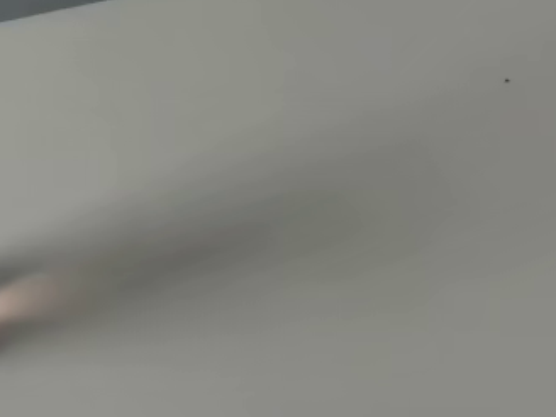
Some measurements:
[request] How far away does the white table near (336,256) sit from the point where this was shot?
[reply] 0.478 metres
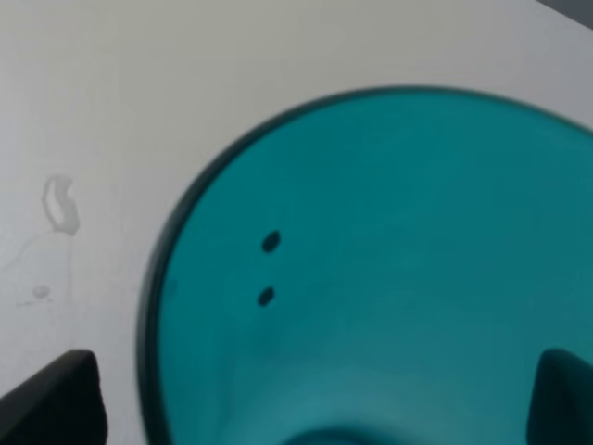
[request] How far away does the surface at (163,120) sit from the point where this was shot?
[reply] 0.223 metres
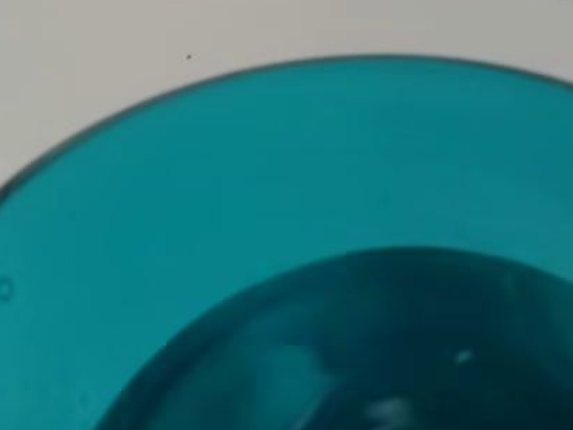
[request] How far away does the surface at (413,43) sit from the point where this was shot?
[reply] 0.276 metres
